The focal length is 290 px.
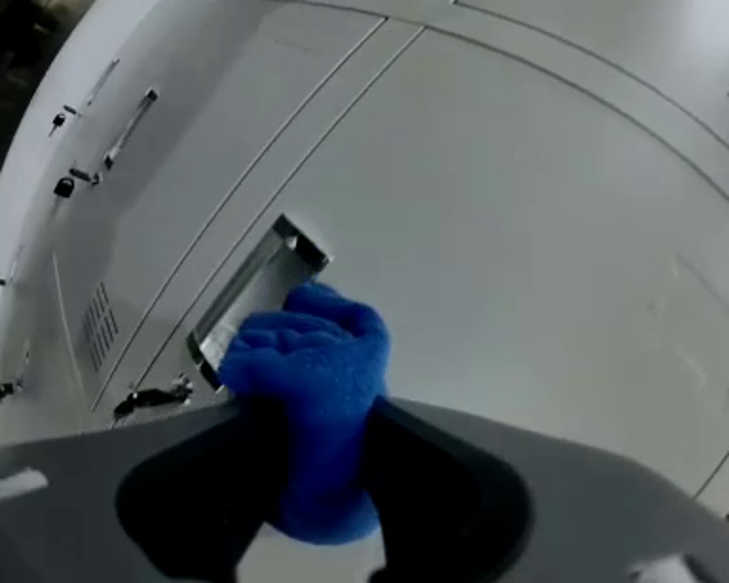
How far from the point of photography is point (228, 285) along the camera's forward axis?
0.15 m

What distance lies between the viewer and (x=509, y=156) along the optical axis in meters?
0.12

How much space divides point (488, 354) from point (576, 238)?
5.8 centimetres

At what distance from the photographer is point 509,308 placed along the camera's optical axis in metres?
0.11

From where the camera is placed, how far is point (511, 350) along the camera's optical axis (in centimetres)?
10.9

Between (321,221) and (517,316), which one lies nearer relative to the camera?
(517,316)

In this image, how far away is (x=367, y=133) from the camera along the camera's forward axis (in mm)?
137

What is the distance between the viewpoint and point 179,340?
162 mm

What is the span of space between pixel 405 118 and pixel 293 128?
0.224 feet

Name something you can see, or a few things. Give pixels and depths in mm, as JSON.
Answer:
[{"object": "cloth", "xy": [308, 416], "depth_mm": 85}]

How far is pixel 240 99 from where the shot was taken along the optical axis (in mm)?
172

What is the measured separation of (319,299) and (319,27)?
0.659ft

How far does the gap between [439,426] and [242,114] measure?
0.21 meters

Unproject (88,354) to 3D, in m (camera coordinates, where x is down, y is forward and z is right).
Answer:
(0.070, 0.203, -0.264)

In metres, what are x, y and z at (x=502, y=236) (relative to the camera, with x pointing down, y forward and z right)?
(-0.022, 0.114, 0.057)

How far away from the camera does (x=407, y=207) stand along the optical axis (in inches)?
5.00

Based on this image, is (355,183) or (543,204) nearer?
(543,204)

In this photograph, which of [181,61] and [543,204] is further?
[181,61]
